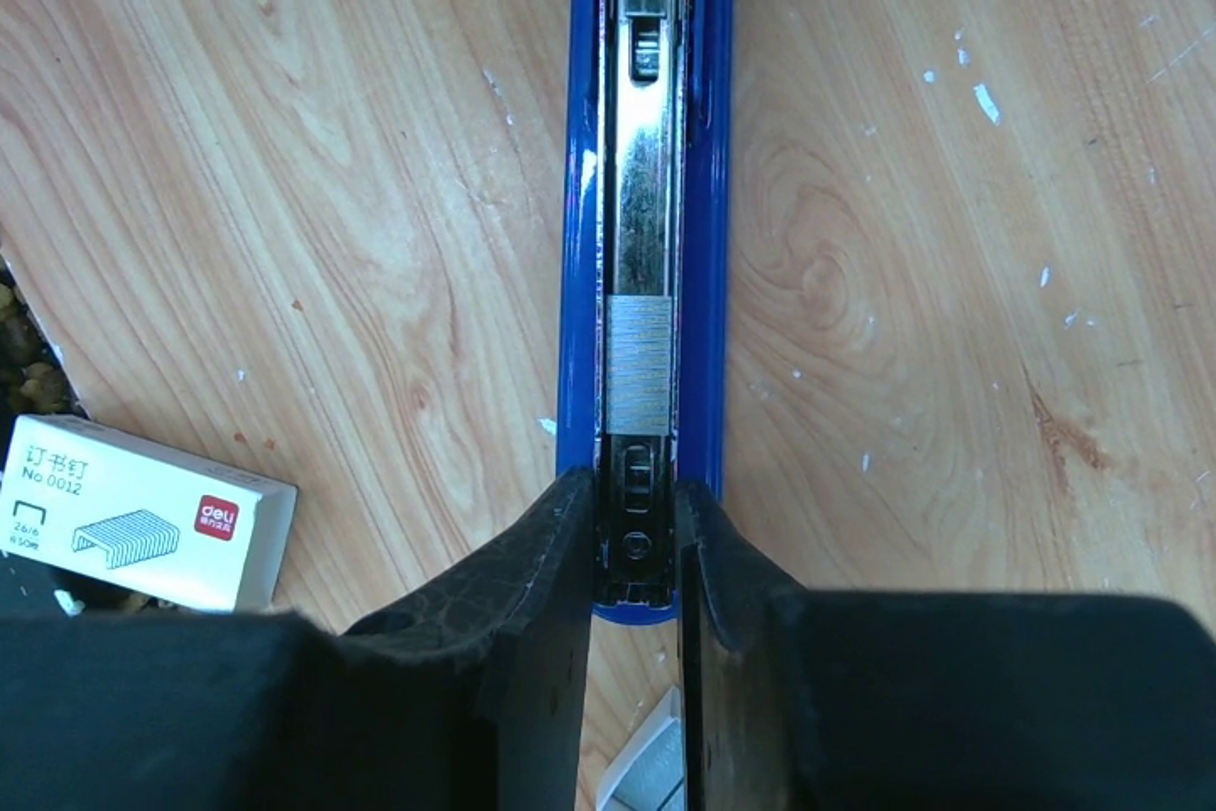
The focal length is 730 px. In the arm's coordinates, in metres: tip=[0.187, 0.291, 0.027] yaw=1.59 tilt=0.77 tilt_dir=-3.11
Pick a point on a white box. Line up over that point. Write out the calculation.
White box: pixel (122, 511)
Going straight down, the gripper lands at: (636, 489)
Gap right in the picture ≈ -0.108 m
Gap up in the picture ≈ -0.005 m
Picture right, in the arm's axes = (cos(yaw), sin(yaw)) = (cos(1.59), sin(1.59)) = (-0.019, 1.000)
Picture up, in the arm's axes = (-sin(yaw), cos(yaw)) = (-1.000, -0.019)
Move = gap right × picture right + gap up × picture up = -0.108 × (-0.019, 1.000) + (-0.005) × (-1.000, -0.019) = (0.007, -0.108) m
Target = tip + move = (0.187, 0.291) + (0.007, -0.108) = (0.194, 0.183) m
Distance to move = √(0.007² + (-0.108)²) = 0.108 m
Lined up already (within 0.02 m)? 0.108 ≥ 0.02, so no
